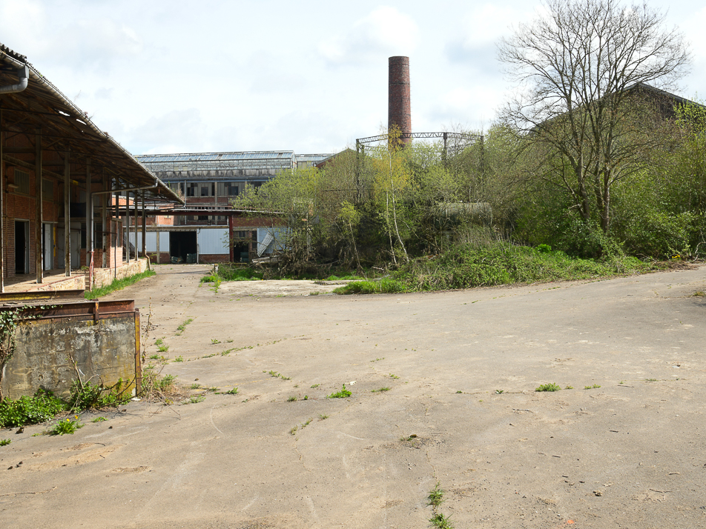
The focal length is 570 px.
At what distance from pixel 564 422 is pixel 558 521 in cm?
190

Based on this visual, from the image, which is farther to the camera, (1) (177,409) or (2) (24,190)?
(2) (24,190)

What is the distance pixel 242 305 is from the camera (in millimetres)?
16451

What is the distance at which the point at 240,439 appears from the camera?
17.4 ft

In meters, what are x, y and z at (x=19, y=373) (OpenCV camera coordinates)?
(-3.53, 1.16, 5.97)

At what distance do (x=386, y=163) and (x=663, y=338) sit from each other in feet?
56.1

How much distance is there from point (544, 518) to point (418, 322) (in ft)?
27.6

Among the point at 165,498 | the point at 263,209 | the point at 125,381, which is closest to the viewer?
the point at 165,498

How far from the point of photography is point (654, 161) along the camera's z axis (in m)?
21.2

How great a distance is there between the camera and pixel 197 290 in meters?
20.9

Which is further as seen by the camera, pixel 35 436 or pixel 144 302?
pixel 144 302

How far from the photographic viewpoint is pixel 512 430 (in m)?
5.26

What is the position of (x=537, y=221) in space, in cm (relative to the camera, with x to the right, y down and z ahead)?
(773, -180, 2377)

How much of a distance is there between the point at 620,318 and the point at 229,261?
34766 millimetres

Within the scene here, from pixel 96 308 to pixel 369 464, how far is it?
367 cm

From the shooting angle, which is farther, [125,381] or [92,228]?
[92,228]

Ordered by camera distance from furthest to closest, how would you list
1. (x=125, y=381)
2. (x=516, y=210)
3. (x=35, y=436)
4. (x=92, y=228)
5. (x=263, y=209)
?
1. (x=263, y=209)
2. (x=516, y=210)
3. (x=92, y=228)
4. (x=125, y=381)
5. (x=35, y=436)

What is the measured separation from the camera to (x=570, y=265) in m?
19.8

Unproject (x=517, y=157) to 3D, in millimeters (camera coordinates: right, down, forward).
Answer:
(6723, -4394, 23139)

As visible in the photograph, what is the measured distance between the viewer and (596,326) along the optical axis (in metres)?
10.5

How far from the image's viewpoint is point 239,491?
421cm

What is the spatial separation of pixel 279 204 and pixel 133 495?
25535 mm

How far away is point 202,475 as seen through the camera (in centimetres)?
452
